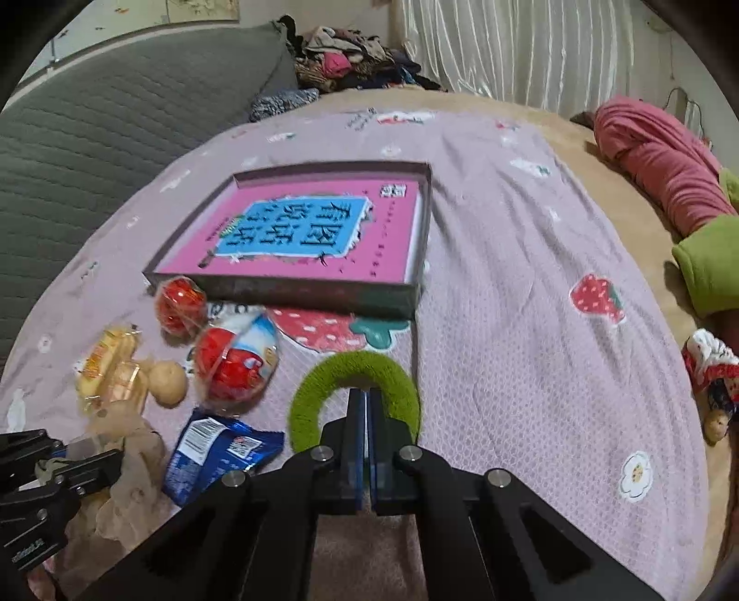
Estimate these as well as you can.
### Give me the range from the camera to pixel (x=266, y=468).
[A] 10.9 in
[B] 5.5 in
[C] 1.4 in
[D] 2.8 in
[B] 5.5 in

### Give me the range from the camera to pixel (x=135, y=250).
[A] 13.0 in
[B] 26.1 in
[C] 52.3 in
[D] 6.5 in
[A] 13.0 in

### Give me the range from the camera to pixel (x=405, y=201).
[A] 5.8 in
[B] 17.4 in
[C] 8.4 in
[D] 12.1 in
[D] 12.1 in

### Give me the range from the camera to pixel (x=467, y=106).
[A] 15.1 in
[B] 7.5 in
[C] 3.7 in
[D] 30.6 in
[D] 30.6 in

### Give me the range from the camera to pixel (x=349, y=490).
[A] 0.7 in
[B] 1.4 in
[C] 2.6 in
[C] 2.6 in

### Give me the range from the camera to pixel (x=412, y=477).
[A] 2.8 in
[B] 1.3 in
[A] 2.8 in

